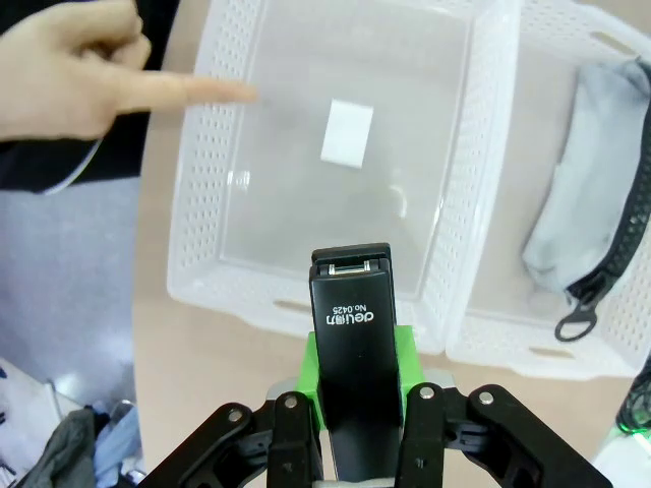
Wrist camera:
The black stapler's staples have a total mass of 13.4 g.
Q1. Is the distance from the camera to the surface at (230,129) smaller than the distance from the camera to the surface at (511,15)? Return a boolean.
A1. False

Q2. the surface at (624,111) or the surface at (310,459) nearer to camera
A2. The surface at (310,459)

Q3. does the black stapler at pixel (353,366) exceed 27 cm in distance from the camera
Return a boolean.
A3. False

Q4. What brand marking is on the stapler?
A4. deli, in white

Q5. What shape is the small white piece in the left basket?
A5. It is a rectangle.

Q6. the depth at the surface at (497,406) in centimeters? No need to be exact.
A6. Roughly 9 cm

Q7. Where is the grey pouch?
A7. In the right-hand white basket

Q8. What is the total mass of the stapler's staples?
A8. The stapler's staples have a total mass of 13.4 g.

